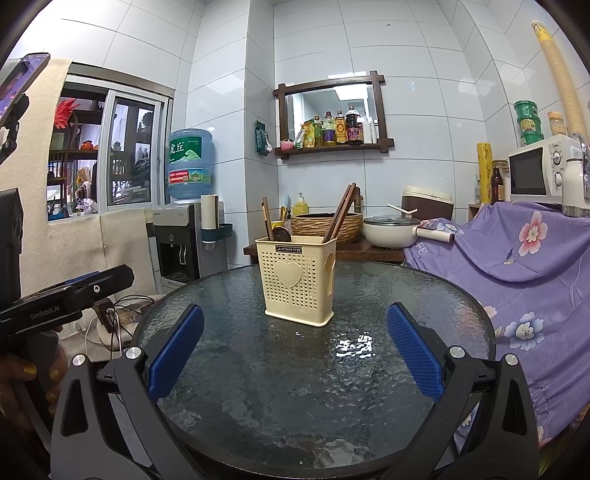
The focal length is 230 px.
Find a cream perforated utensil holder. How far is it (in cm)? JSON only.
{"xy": [295, 270], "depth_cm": 39.2}
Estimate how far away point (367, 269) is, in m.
0.712
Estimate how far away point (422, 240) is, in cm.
87.0
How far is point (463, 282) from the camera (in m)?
0.640
